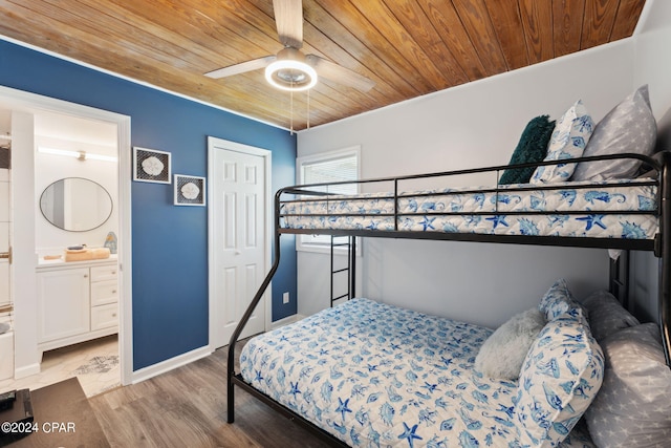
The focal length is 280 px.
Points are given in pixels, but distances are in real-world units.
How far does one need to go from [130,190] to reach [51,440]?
174 centimetres

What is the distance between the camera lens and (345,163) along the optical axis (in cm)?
333

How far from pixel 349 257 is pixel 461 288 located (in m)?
1.13

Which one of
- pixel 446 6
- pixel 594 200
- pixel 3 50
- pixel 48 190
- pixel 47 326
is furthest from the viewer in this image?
pixel 48 190

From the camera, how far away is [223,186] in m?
3.02

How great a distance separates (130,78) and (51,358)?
278 centimetres

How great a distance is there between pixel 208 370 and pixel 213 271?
914 mm

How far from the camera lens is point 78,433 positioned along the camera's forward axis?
1.17 metres

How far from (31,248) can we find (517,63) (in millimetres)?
4234

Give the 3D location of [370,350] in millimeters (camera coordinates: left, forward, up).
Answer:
(-227, 1840, -821)

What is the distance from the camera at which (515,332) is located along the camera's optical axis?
1.53 meters

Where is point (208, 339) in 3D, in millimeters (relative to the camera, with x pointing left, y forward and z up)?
(1299, 2898, -1176)

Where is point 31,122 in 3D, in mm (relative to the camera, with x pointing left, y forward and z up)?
(2619, 2453, 878)

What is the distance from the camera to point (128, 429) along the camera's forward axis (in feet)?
6.11

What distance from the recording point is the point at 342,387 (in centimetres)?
144

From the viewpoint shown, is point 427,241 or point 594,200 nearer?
point 594,200

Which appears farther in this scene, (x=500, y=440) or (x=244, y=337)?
(x=244, y=337)

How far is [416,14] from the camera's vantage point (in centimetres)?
158

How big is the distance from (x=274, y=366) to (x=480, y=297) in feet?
5.69

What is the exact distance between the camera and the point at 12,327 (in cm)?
247

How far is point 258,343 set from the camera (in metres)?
1.91

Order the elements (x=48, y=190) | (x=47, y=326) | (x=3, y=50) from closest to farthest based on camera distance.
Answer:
(x=3, y=50), (x=47, y=326), (x=48, y=190)

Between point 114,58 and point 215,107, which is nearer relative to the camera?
point 114,58
